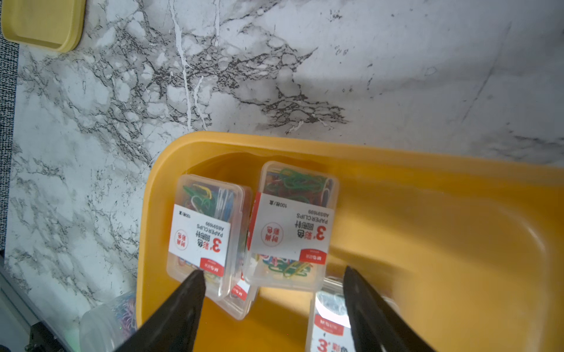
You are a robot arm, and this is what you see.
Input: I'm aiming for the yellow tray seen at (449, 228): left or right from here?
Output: Right.
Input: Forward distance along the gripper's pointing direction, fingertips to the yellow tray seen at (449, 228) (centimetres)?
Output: 3.2 cm.
